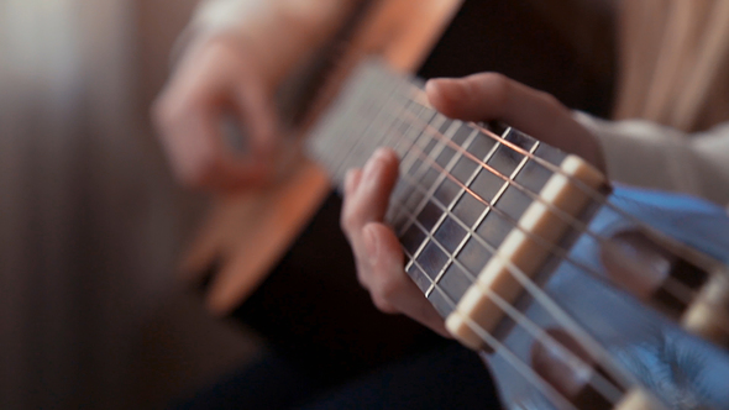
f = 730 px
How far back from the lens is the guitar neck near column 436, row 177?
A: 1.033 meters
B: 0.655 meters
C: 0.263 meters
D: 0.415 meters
C
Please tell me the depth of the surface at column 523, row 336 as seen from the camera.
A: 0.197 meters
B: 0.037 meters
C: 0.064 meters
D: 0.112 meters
A
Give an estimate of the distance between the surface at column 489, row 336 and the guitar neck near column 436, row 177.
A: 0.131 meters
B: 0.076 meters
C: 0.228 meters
B
